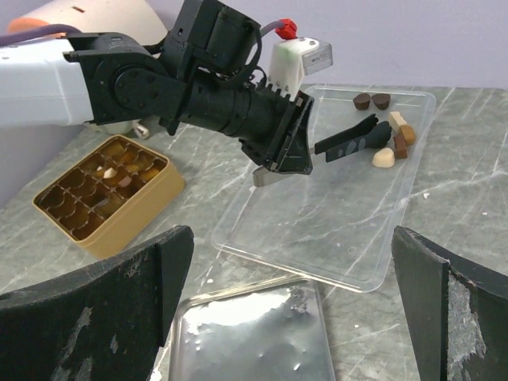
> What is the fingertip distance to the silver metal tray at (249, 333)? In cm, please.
about 30.4cm
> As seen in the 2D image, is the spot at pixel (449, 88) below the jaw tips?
no
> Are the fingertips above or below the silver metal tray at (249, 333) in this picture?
above
